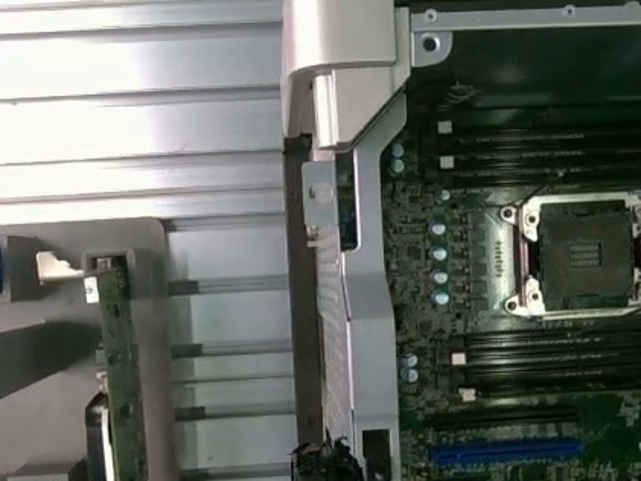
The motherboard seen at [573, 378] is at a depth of 36.4 centimetres.
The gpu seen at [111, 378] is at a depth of 28.7 centimetres.
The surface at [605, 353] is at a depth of 36.6 centimetres.
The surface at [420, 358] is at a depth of 36.0 centimetres.
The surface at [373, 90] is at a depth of 21.7 centimetres.
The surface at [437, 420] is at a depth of 35.8 centimetres.
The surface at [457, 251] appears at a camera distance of 36.5 centimetres.
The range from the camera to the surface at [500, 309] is 36.5 centimetres.
